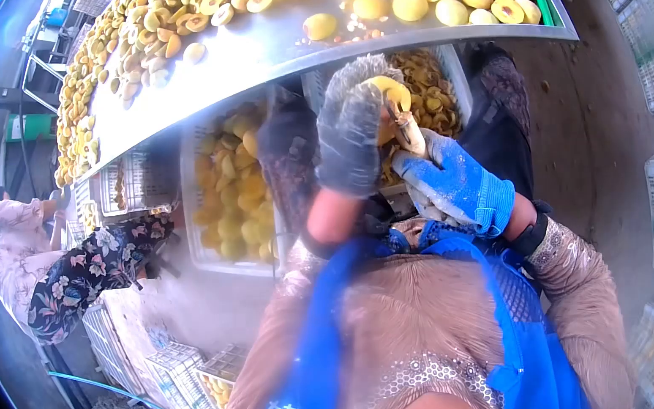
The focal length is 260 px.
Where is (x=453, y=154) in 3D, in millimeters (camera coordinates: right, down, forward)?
(113, -44, 211)

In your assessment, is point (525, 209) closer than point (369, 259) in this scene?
Yes

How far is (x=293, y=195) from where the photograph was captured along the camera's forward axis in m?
0.404

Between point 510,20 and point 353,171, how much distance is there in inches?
16.41

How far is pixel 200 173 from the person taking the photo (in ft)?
2.488

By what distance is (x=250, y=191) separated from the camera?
0.657 metres

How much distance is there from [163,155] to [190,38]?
805mm

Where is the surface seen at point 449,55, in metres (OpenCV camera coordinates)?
(0.283, -0.350, 0.489)

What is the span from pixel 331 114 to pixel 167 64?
2.073 ft

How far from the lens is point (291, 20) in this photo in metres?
0.439

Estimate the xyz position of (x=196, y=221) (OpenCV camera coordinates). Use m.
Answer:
(-0.422, 0.056, 0.760)

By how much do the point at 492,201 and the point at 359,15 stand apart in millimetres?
412

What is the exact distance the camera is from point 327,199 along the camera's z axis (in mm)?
267

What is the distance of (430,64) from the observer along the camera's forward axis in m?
0.558

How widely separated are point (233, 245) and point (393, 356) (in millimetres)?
656

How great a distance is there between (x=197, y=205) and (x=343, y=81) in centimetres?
70.7

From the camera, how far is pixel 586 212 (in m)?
0.536

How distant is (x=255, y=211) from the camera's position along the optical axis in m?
0.661

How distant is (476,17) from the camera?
1.006ft
